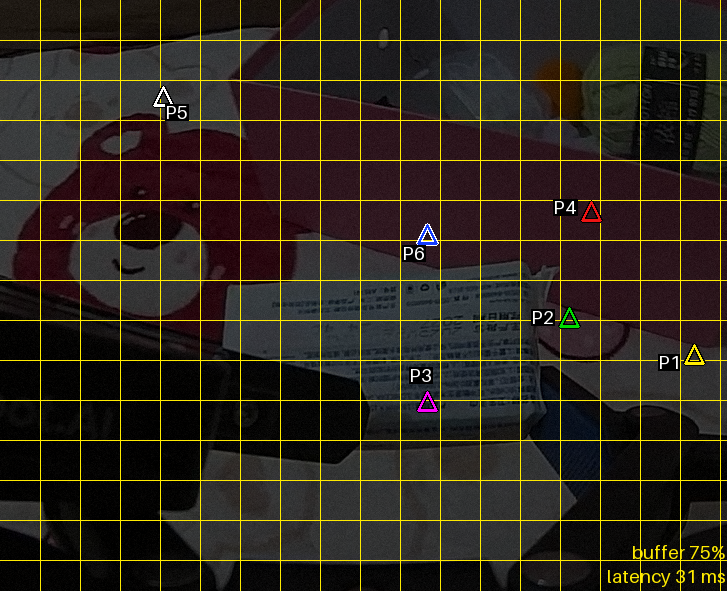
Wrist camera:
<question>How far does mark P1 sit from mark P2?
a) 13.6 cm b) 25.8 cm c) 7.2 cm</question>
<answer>c</answer>
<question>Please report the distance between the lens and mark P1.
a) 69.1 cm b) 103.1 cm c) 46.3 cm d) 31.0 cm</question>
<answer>d</answer>
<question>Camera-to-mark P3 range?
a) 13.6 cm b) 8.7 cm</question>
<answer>a</answer>
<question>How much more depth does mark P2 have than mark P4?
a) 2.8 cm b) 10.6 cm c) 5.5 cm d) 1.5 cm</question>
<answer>c</answer>
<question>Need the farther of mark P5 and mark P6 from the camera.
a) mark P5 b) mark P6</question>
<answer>a</answer>
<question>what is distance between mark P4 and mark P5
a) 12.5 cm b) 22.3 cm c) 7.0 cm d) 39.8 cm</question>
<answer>d</answer>
